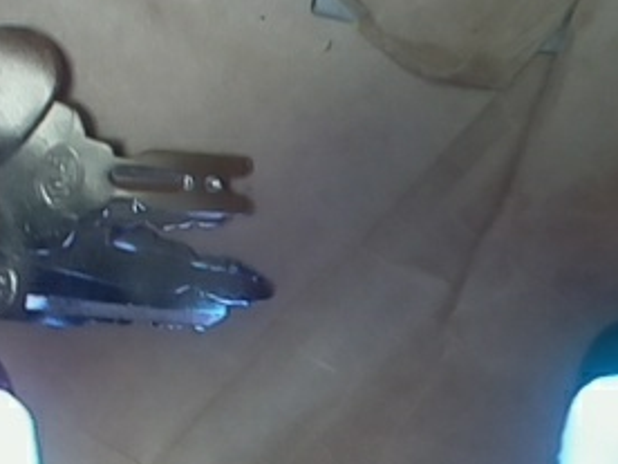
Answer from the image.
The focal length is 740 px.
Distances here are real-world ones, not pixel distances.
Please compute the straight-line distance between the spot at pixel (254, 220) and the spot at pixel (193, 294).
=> 15 mm
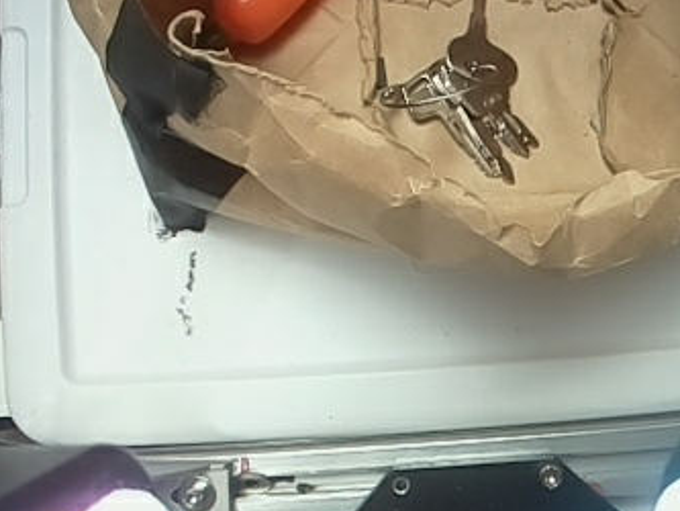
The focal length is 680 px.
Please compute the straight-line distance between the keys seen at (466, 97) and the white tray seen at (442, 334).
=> 103 mm
